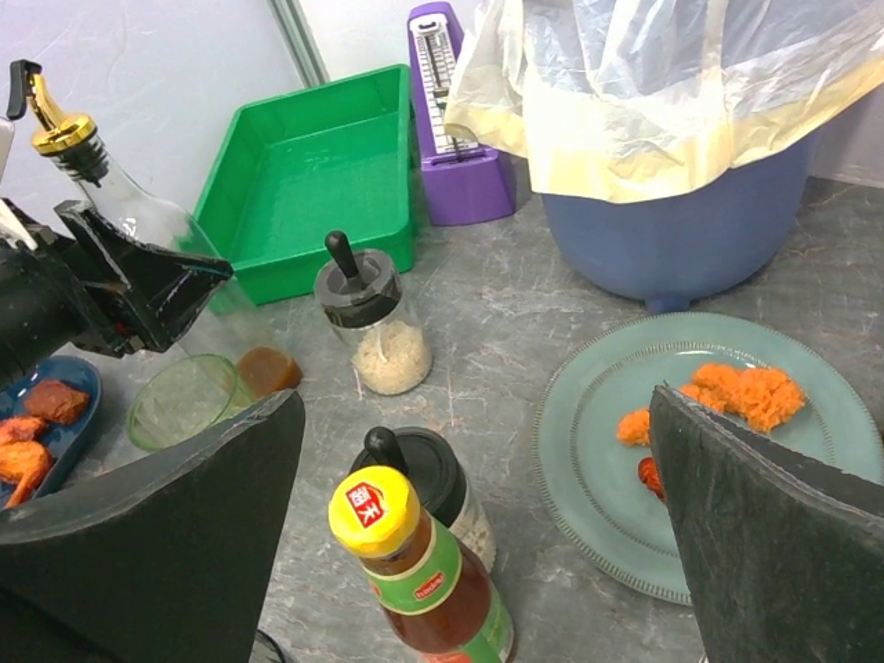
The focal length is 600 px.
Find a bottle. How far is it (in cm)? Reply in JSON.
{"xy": [431, 583], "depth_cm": 24.6}
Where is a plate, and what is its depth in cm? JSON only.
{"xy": [609, 514], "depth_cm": 38.5}
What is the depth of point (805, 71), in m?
0.308
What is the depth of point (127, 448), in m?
0.524
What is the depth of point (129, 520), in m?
0.077
